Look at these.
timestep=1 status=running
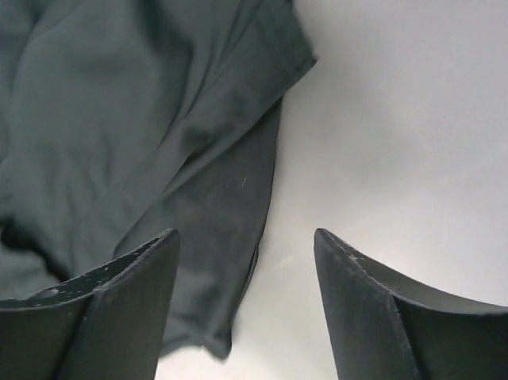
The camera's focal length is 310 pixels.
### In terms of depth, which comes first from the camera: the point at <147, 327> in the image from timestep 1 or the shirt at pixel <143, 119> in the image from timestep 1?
the point at <147, 327> in the image from timestep 1

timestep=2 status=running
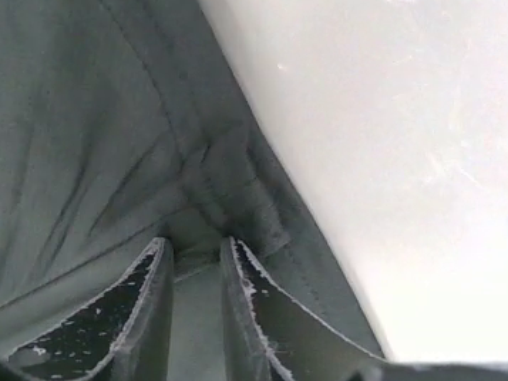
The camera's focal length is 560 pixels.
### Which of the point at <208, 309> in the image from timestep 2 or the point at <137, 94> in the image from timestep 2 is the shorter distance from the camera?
the point at <137, 94> in the image from timestep 2

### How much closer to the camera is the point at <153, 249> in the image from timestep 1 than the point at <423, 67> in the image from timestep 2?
2.6cm

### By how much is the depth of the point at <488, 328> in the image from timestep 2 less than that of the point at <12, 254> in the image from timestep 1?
8.4cm

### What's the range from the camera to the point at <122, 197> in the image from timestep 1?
~21.1cm

